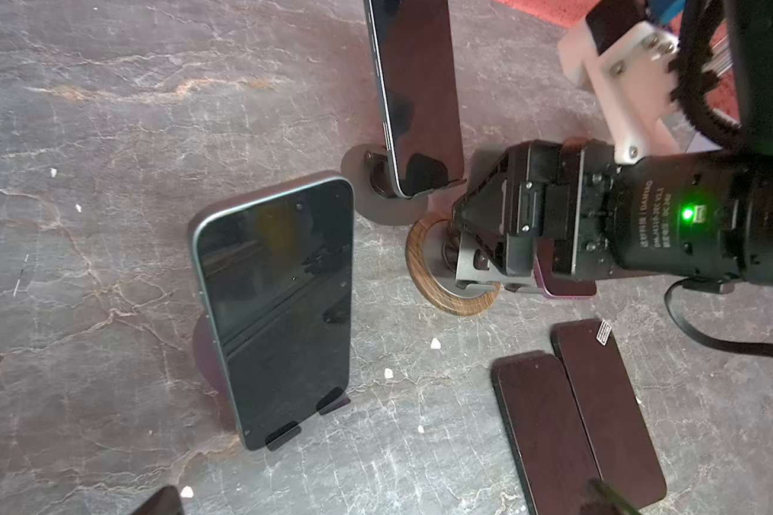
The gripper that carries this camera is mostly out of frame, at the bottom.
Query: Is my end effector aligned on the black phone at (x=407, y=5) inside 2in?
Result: no
